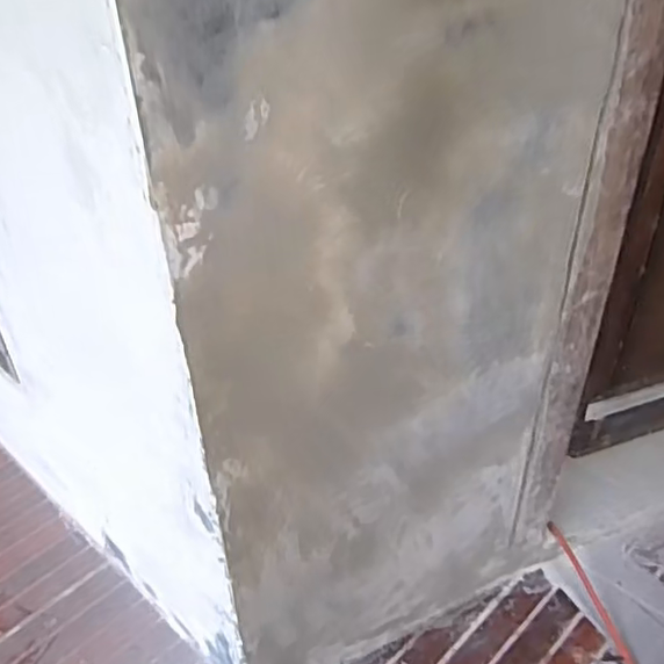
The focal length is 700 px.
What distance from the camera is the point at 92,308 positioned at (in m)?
0.556

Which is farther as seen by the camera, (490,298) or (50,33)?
(490,298)

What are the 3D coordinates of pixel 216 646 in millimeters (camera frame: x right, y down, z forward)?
(-128, 347, 747)

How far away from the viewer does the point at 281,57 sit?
39.7 centimetres

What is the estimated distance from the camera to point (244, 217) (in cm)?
43.4

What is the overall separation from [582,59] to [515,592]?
63.6cm

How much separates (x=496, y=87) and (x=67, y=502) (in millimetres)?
787

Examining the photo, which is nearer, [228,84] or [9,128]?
[228,84]

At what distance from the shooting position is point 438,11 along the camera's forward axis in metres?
0.427

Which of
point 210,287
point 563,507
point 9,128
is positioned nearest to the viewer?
point 210,287

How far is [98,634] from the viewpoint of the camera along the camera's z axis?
838 mm

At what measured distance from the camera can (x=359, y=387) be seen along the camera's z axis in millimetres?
564

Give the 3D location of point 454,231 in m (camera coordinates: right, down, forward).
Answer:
(0.090, -0.074, 0.528)

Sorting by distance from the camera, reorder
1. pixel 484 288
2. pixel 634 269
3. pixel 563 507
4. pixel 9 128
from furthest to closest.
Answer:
pixel 563 507 → pixel 634 269 → pixel 484 288 → pixel 9 128

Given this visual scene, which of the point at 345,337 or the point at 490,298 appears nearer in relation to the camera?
the point at 345,337

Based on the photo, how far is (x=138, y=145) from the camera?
1.271 ft

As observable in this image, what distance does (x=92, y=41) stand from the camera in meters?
0.373

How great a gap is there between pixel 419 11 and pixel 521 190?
0.172m

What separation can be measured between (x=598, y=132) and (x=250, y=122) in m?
0.289

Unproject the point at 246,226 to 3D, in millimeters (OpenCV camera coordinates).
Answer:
(-54, -65, 438)

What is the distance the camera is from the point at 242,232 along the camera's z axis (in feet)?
1.438

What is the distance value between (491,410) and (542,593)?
33.6 centimetres

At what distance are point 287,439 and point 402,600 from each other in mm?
349
